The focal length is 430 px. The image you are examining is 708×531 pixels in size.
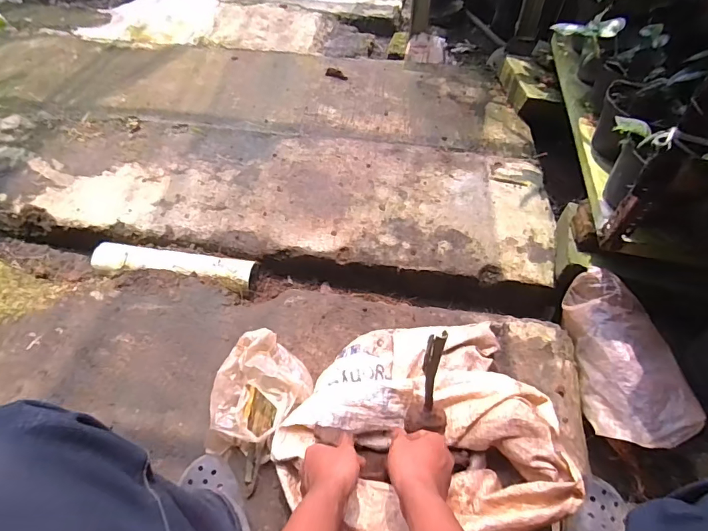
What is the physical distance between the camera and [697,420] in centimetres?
71.5

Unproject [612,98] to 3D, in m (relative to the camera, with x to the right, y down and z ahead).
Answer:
(0.592, -0.381, 0.954)

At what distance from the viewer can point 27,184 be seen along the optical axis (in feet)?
3.857

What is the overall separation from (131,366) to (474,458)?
66.7 centimetres

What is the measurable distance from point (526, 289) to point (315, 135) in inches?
30.01

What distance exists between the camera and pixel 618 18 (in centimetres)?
101.0

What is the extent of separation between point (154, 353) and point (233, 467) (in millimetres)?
295

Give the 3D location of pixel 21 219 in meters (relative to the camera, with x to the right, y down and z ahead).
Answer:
(-0.863, -0.119, 1.134)

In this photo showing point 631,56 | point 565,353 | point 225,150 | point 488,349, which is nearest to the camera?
point 488,349

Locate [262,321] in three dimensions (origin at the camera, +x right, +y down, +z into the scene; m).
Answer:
(-0.195, 0.119, 0.922)

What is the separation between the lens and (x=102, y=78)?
152.6 centimetres

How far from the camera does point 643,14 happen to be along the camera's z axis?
118.5 cm

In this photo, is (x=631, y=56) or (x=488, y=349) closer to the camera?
(x=488, y=349)

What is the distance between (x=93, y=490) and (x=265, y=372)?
0.443 meters

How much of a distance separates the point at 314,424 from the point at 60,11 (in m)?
2.260

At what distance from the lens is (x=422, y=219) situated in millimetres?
1085

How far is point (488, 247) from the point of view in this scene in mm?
1033

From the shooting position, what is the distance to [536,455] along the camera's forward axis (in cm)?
58.4

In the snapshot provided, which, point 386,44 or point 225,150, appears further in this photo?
point 386,44

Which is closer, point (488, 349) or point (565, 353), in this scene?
point (488, 349)

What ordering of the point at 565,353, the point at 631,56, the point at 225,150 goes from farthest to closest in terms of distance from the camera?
the point at 225,150, the point at 631,56, the point at 565,353

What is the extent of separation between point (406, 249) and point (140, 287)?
2.047ft

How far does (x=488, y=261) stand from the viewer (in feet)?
3.323
